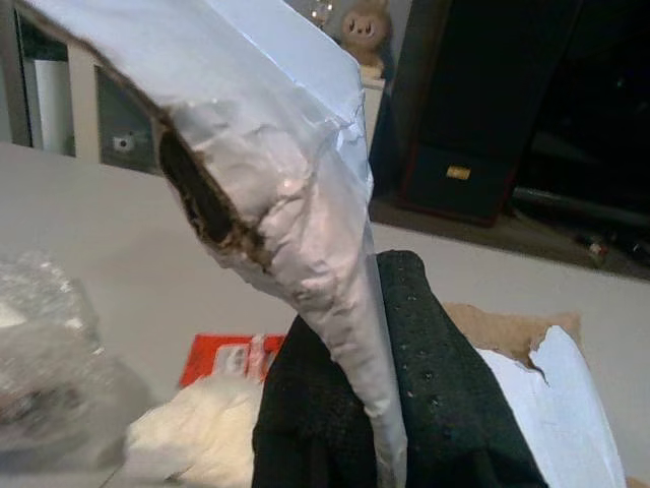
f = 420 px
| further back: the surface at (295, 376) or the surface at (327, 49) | The surface at (327, 49). |
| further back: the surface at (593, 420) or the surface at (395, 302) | The surface at (593, 420). |
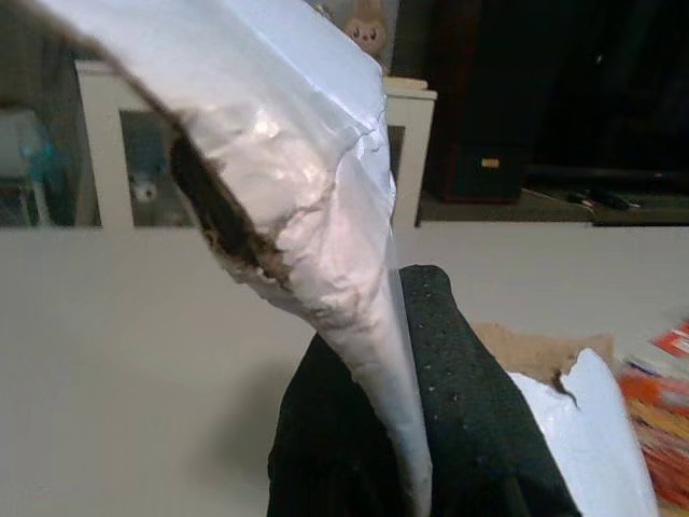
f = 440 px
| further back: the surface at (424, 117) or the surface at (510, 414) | The surface at (424, 117). |
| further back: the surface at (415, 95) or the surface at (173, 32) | The surface at (415, 95). |
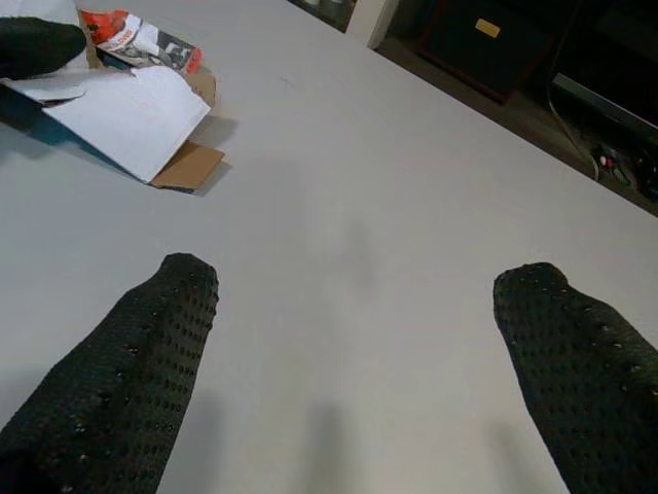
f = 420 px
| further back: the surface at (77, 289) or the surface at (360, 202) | The surface at (360, 202). |
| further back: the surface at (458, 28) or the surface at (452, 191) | The surface at (458, 28). |
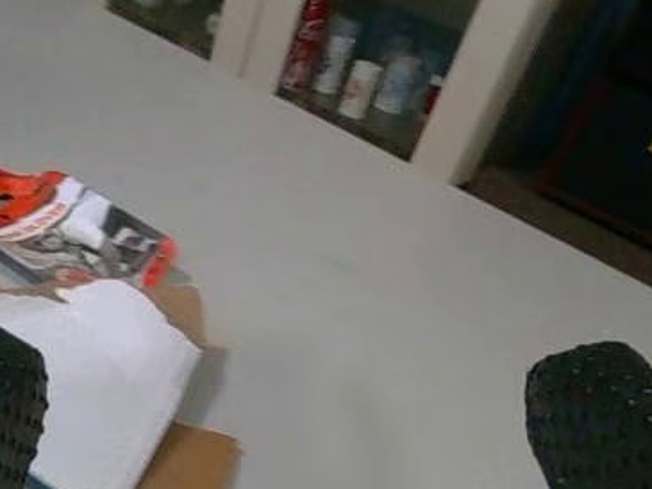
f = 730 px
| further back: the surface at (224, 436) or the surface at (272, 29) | The surface at (272, 29). |
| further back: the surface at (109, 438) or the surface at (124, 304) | The surface at (124, 304). |
